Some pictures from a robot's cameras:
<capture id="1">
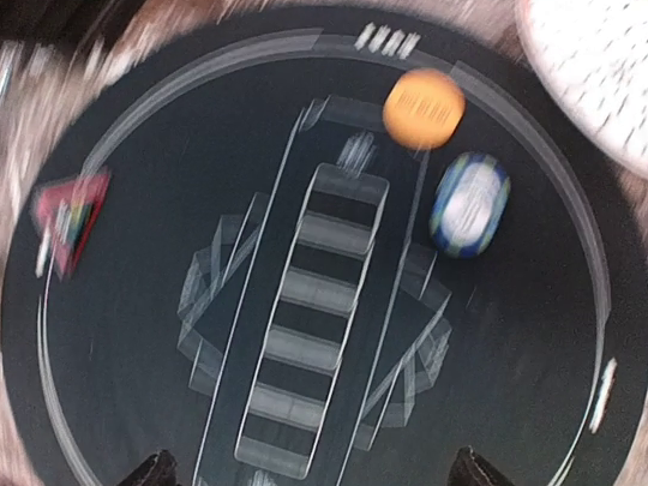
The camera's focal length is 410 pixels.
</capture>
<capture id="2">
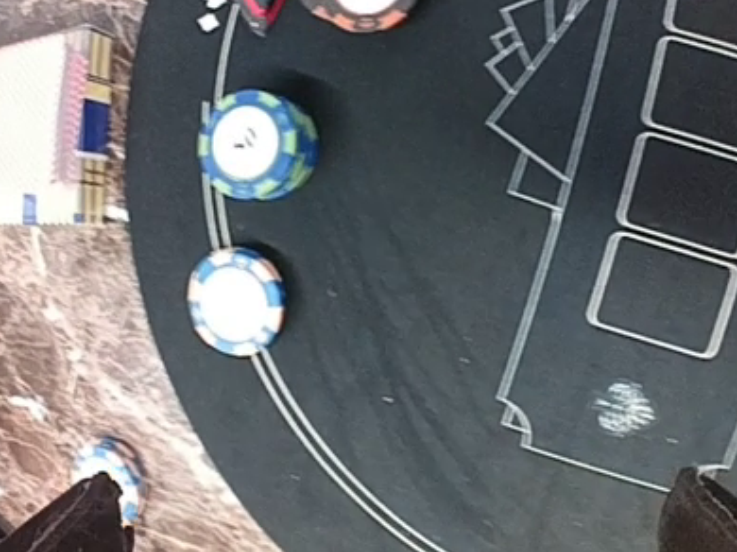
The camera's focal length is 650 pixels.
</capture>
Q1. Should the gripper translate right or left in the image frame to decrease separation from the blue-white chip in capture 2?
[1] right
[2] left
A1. 2

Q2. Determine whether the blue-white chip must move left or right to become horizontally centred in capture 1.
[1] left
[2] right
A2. 1

